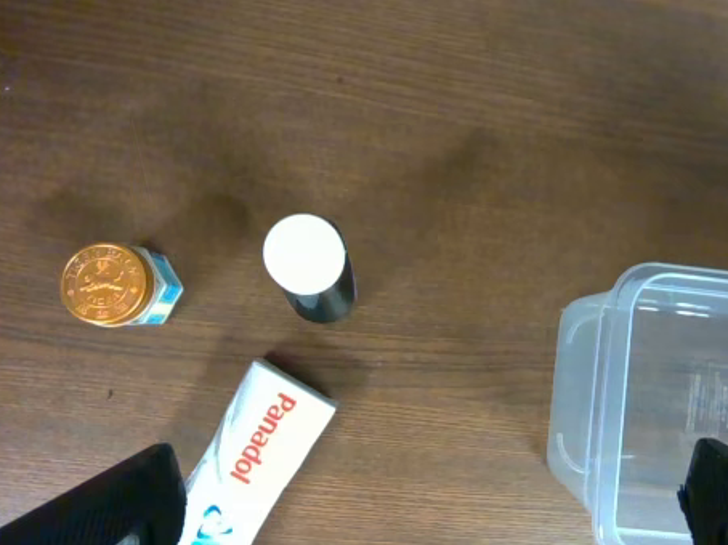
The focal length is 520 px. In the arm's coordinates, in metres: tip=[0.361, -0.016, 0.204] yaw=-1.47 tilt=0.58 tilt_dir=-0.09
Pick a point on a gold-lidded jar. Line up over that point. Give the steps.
Gold-lidded jar: at (114, 286)
Spot straight below the gripper: (392, 382)
Offset right in the picture ≈ -0.134 m
Offset up in the picture ≈ 0.048 m
Picture right, in the arm's axes = (cos(yaw), sin(yaw)) = (cos(-1.47), sin(-1.47)) = (0.101, -0.995)
Picture up, in the arm's axes = (-sin(yaw), cos(yaw)) = (0.995, 0.101)
Move = offset right × picture right + offset up × picture up = -0.134 × (0.101, -0.995) + 0.048 × (0.995, 0.101) = (0.034, 0.138) m
New position = tip + move = (0.361, -0.016) + (0.034, 0.138) = (0.395, 0.122) m
Distance to move = √(0.034² + 0.138²) = 0.142 m
Lined up already (within 0.02 m)? 0.142 ≥ 0.02, so no
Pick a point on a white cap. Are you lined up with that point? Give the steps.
White cap: at (307, 271)
Spot straight below the gripper: (392, 382)
Offset right in the picture ≈ -0.038 m
Offset up in the picture ≈ 0.050 m
Picture right, in the arm's axes = (cos(yaw), sin(yaw)) = (cos(-1.47), sin(-1.47)) = (0.101, -0.995)
Picture up, in the arm's axes = (-sin(yaw), cos(yaw)) = (0.995, 0.101)
Move = offset right × picture right + offset up × picture up = -0.038 × (0.101, -0.995) + 0.050 × (0.995, 0.101) = (0.046, 0.043) m
New position = tip + move = (0.361, -0.016) + (0.046, 0.043) = (0.407, 0.027) m
Distance to move = √(0.046² + 0.043²) = 0.063 m
Lined up (within 0.02 m)? 0.063 ≥ 0.02, so no
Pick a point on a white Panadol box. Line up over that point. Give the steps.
White Panadol box: at (254, 476)
Spot straight below the gripper: (392, 382)
Offset right in the picture ≈ -0.070 m
Offset up in the picture ≈ -0.045 m
Picture right, in the arm's axes = (cos(yaw), sin(yaw)) = (cos(-1.47), sin(-1.47)) = (0.101, -0.995)
Picture up, in the arm's axes = (-sin(yaw), cos(yaw)) = (0.995, 0.101)
Move = offset right × picture right + offset up × picture up = -0.070 × (0.101, -0.995) + (-0.045) × (0.995, 0.101) = (-0.052, 0.065) m
New position = tip + move = (0.361, -0.016) + (-0.052, 0.065) = (0.309, 0.049) m
Distance to move = √((-0.052)² + 0.065²) = 0.083 m
Lined up already (within 0.02 m)? 0.083 ≥ 0.02, so no
